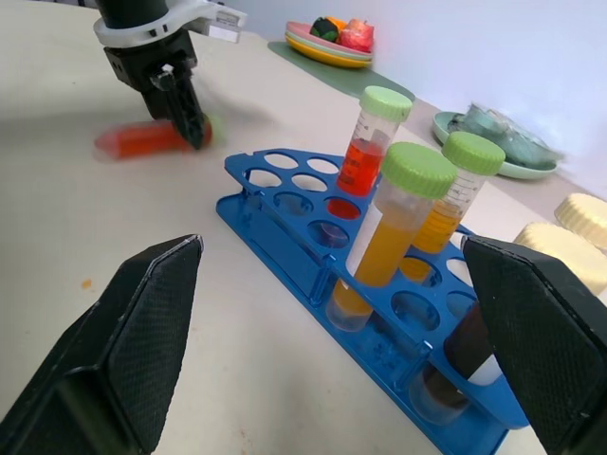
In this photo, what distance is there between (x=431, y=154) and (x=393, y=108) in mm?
76

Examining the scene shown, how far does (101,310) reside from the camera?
0.06 m

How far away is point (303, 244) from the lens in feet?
0.74

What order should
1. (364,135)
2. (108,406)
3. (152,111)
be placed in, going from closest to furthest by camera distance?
(108,406), (364,135), (152,111)

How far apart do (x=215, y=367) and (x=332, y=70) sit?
0.67m

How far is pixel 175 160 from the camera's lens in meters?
0.34

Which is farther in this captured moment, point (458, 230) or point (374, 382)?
point (458, 230)

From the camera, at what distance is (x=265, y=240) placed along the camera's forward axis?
0.847ft

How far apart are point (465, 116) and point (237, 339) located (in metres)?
0.53

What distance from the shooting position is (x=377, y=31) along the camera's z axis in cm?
78.0

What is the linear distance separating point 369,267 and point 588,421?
5.45 inches

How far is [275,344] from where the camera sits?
0.711 feet

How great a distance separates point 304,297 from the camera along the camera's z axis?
24.2 centimetres

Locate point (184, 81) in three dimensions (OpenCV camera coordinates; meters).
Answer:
(-0.092, -0.117, 0.296)

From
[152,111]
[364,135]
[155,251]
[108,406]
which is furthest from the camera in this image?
[152,111]

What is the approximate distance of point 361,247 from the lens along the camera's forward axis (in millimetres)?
197

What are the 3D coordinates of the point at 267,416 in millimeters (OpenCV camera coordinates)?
(-16, 93, 183)

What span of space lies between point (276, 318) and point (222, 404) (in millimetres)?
63

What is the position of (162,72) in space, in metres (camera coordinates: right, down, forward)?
(-0.105, -0.119, 0.285)

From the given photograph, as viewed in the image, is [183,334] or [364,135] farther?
[364,135]

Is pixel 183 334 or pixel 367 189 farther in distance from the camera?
pixel 367 189

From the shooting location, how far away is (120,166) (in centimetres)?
31.0

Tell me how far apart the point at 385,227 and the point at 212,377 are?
116mm
